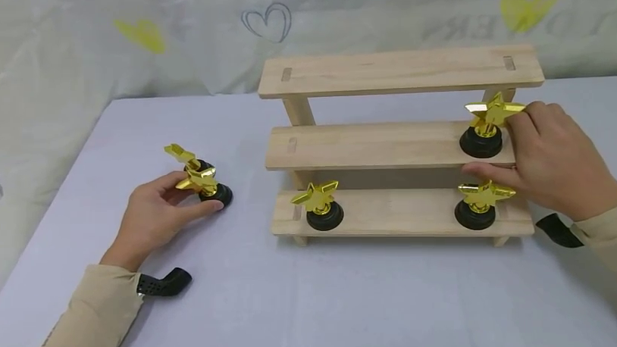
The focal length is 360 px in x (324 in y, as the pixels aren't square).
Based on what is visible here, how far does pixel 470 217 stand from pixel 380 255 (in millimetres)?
121

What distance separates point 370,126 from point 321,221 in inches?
5.41

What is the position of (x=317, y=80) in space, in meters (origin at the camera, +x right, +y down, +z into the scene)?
(0.011, -0.112, 0.393)

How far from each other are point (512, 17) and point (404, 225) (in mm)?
385

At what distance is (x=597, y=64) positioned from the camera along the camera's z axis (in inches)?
21.39

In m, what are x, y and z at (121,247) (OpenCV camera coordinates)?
(-0.214, 0.096, 0.441)

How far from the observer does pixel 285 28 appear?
0.590 meters

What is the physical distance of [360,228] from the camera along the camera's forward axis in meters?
0.414

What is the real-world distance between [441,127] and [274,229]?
23.6cm

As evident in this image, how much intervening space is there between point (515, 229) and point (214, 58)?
21.33 inches

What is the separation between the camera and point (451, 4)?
0.509m

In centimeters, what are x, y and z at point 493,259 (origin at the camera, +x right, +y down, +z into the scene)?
(22.0, 11.4, 39.9)

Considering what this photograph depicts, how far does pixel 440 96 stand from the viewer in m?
0.619

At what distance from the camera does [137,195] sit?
467mm

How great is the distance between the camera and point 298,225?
424 mm

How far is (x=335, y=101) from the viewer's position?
67.1cm

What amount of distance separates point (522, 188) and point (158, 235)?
0.417 m

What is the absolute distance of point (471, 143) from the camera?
1.207ft
